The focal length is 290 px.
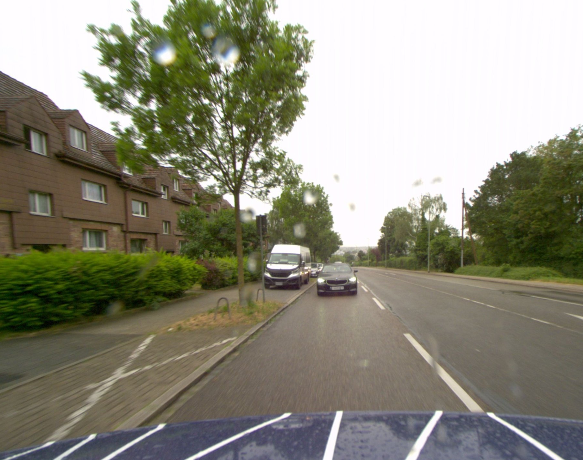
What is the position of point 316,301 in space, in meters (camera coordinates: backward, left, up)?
(-11.95, -1.12, -2.98)

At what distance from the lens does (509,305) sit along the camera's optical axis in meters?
8.91

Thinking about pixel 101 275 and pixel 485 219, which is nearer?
pixel 101 275

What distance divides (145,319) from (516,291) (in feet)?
53.7

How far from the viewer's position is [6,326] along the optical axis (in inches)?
252

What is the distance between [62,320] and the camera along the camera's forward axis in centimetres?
702

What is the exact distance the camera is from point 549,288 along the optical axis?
13.9m

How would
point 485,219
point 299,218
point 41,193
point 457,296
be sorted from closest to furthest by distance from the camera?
point 457,296 < point 41,193 < point 299,218 < point 485,219

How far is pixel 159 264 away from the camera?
35.7 ft

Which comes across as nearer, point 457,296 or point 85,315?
point 85,315

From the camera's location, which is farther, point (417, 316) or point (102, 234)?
point (102, 234)

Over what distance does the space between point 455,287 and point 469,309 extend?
8.39 m

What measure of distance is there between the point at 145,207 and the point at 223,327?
60.3 feet

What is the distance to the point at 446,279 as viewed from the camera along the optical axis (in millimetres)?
23249

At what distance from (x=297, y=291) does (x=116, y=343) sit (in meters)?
10.6

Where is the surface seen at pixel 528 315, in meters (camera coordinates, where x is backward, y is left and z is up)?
(-7.18, -6.78, -2.40)

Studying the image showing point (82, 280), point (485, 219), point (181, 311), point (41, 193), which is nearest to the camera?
point (82, 280)

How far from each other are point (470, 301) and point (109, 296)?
11.5 meters

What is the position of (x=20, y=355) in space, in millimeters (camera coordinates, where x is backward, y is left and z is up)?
(-5710, 4573, -2205)

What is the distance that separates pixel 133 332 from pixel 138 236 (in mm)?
16306

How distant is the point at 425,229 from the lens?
46.1 metres

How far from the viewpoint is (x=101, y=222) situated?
62.0 ft

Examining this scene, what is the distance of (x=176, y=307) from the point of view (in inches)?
430
